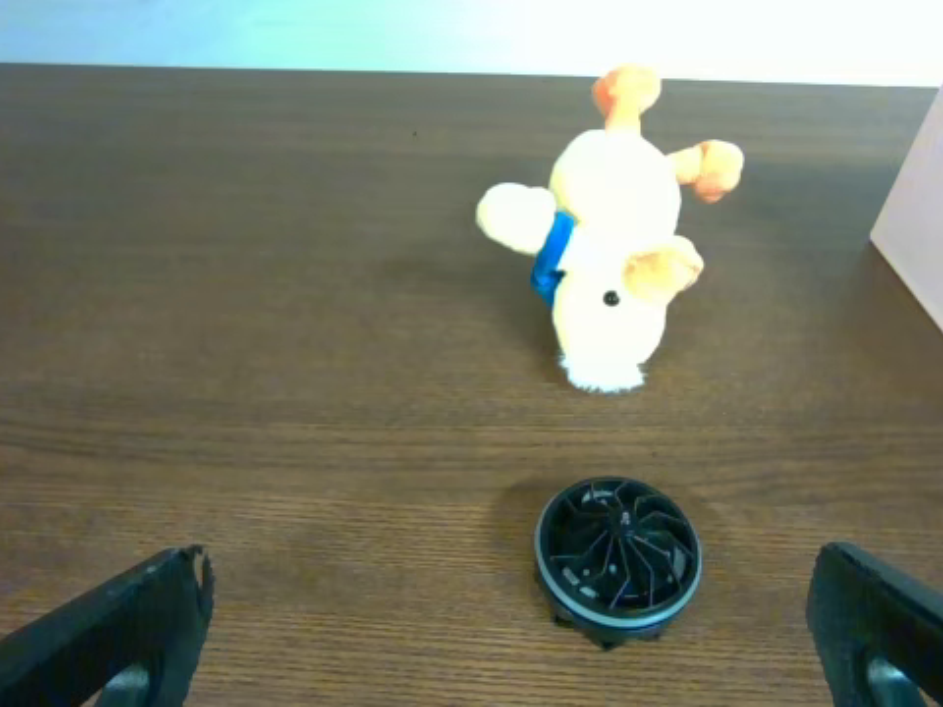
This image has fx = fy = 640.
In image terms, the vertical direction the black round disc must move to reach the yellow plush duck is up.
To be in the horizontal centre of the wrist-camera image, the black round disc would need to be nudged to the left.
